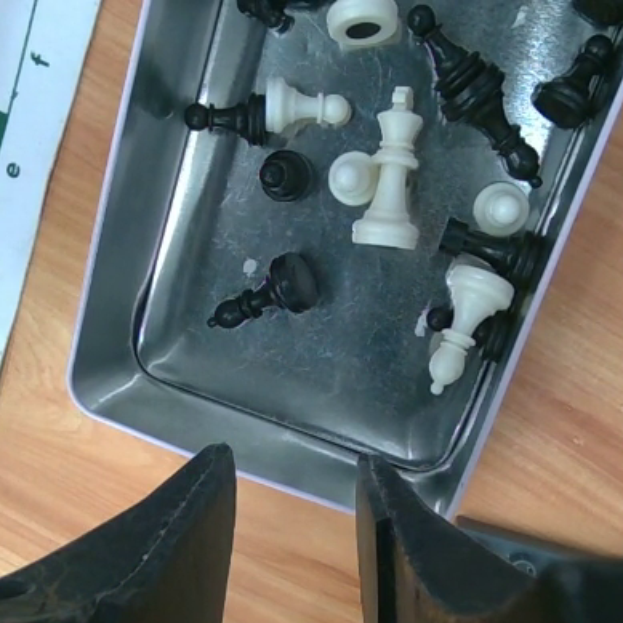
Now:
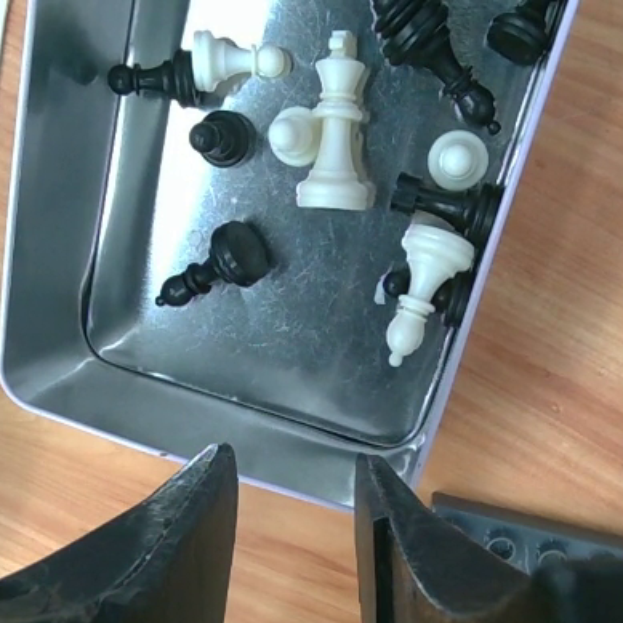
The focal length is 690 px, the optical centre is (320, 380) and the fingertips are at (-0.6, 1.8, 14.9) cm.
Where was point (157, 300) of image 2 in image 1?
[209, 321]
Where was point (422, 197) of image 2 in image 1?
[469, 241]
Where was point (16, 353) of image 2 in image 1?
[84, 363]
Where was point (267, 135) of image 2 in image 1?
[326, 176]
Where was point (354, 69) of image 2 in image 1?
[413, 122]
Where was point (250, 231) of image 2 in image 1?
[303, 262]
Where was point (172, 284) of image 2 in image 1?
[226, 307]
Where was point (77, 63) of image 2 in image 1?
[157, 99]
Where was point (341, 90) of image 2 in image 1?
[401, 140]
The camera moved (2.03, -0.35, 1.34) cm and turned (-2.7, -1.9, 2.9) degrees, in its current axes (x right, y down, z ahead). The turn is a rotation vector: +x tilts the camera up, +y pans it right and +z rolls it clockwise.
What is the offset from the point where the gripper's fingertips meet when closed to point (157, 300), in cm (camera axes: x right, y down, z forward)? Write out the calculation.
In image 1: (209, 321)
Lens distortion: small
Without the rotation = (209, 321) rotated by (2.7, 1.9, -2.9) degrees = (228, 294)
Shift in x = 228 - 157 = 71 px
Pixels from centre = 228 - 320 = -92 px
Depth = (focal length · move right - pixels from centre · move ahead) / shift = (690 · 2.03 - (-92) · 1.34) / 71 = (1400.7 - (-123.28)) / 71 = 1523.98 / 71 = 21.5 cm
Right of the camera = (x - centre x) · depth / focal length = (157 - 320) · 21.5 / 690 = -5.1 cm
Down from the camera = (y - centre y) · depth / focal length = (300 - 380) · 21.5 / 690 = -2.5 cm
From the fingertips = (right, down, depth) - fingertips = (-5.1, -2.5, 21.5) - (-0.6, 1.8, 14.9) = (-4.5, -4.3, 6.6) cm
Between the fingers? no
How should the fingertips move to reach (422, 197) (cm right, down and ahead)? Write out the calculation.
In image 1: (469, 241)
Lens distortion: small
Without the rotation = (469, 241) rotated by (2.7, 1.9, -2.9) degrees = (487, 197)
Shift in x = 487 - 422 = 65 px
Pixels from centre = 487 - 320 = 167 px
Depth = (focal length · move right - pixels from centre · move ahead) / shift = (690 · 2.03 - 167 · 1.34) / 65 = (1400.7 - 223.78) / 65 = 1176.92 / 65 = 18.1 cm
Right of the camera = (x - centre x) · depth / focal length = (422 - 320) · 18.1 / 690 = 2.7 cm
Down from the camera = (y - centre y) · depth / focal length = (197 - 380) · 18.1 / 690 = -4.8 cm
From the fingertips = (right, down, depth) - fingertips = (2.7, -4.8, 18.1) - (-0.6, 1.8, 14.9) = (3.3, -6.6, 3.2) cm
Between the fingers? no
